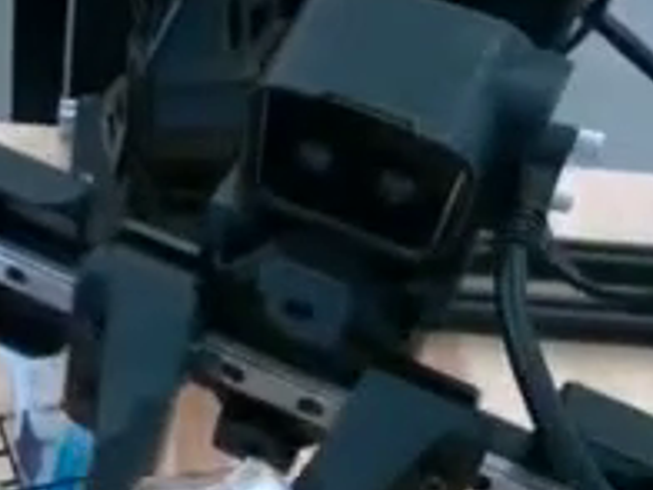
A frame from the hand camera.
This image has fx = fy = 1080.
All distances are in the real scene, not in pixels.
The spot at pixel [344, 158] and the spot at pixel [214, 278] sit about 45 millimeters from each other.
The distance from the spot at pixel [244, 35] to the spot at pixel [478, 378] is 360 millimeters.
In this image, the depth of the spot at pixel [214, 278] is roughly 258 millimeters.
